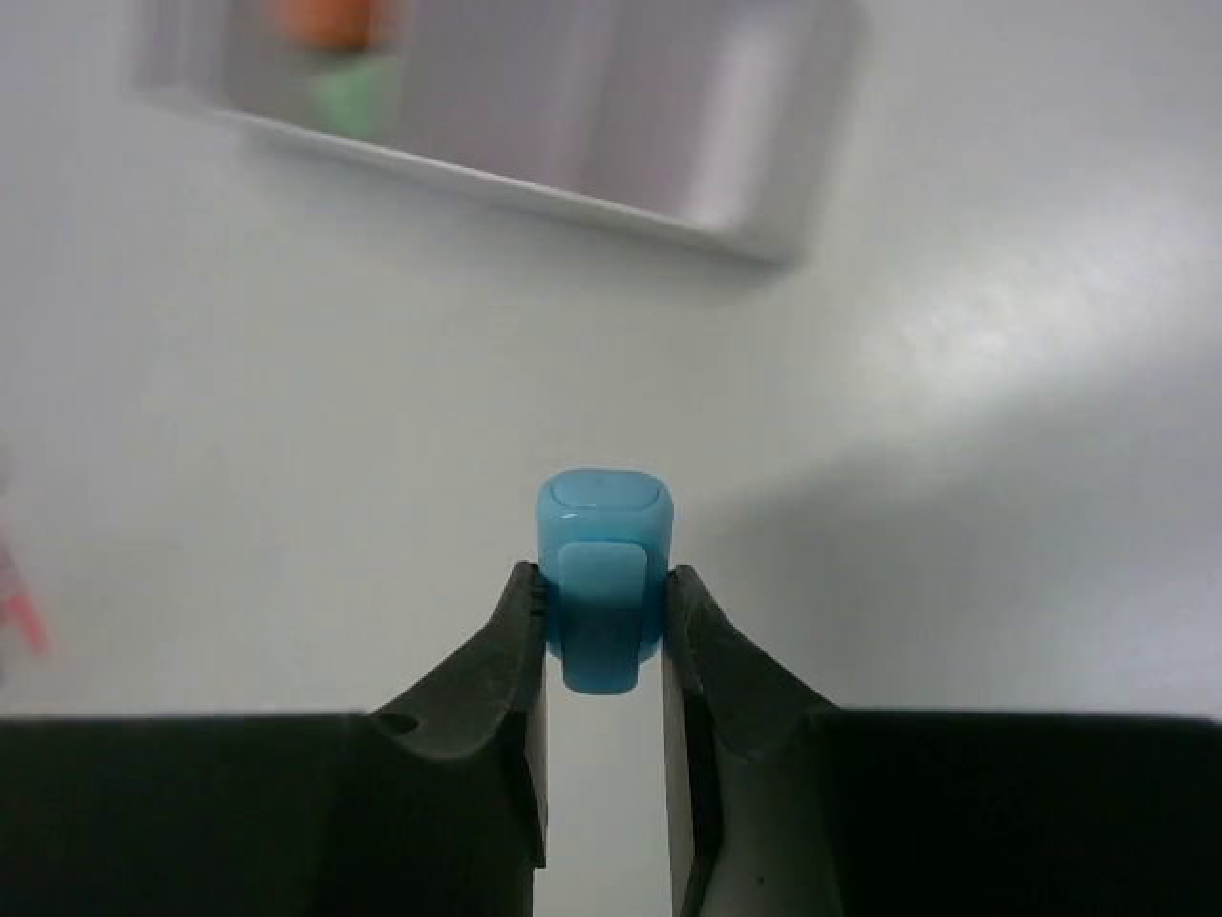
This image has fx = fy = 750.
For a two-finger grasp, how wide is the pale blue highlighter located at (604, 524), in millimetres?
20
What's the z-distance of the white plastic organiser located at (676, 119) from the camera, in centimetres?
29.5
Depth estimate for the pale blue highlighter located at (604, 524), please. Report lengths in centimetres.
12.5
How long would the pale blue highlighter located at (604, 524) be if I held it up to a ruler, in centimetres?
3.9
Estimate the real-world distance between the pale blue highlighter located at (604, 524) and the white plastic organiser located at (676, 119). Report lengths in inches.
8.9
